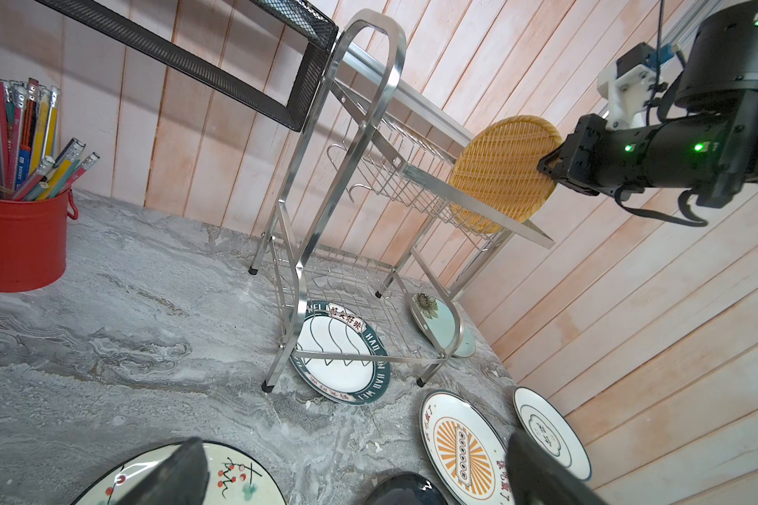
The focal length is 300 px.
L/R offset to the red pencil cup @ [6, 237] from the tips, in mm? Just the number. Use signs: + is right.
-348
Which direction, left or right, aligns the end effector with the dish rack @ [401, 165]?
right
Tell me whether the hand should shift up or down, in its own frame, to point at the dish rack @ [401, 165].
up
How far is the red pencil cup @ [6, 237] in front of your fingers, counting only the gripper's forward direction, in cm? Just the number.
23.2
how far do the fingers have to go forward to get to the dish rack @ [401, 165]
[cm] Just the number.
21.8
